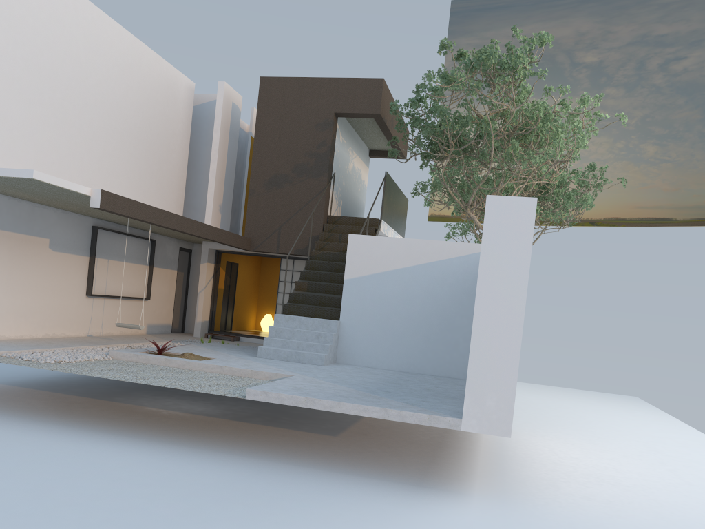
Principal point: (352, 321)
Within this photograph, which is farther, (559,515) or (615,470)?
(615,470)

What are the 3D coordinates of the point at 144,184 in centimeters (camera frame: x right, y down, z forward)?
(-429, -283, 1252)

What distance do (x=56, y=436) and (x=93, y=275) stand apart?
5253mm

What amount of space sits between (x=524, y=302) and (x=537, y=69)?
2018cm

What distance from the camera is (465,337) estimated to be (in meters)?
10.0

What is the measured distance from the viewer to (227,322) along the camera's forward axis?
49.9 ft

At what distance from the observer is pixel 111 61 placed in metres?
11.1

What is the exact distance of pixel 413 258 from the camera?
33.6 feet

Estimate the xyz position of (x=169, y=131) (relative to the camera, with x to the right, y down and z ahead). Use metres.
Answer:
(-3.98, -4.13, 13.22)

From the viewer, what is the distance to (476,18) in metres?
24.0

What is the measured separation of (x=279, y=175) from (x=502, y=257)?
809 cm

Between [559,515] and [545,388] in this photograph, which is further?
[545,388]

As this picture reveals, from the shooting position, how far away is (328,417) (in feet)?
31.2

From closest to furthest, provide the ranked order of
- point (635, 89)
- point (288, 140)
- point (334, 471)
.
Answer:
point (334, 471), point (288, 140), point (635, 89)

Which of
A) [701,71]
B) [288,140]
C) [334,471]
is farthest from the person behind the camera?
[701,71]

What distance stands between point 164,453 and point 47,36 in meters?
7.25

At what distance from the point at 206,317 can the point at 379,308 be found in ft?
17.4

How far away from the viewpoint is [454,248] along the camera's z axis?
1008 cm

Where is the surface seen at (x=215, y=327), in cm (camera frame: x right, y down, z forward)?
(-328, 13, 1453)

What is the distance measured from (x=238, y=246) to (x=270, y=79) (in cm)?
374

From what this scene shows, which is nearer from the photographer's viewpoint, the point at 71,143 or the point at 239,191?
the point at 71,143

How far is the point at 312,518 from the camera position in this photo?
4994 mm

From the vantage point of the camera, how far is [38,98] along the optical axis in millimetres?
9555
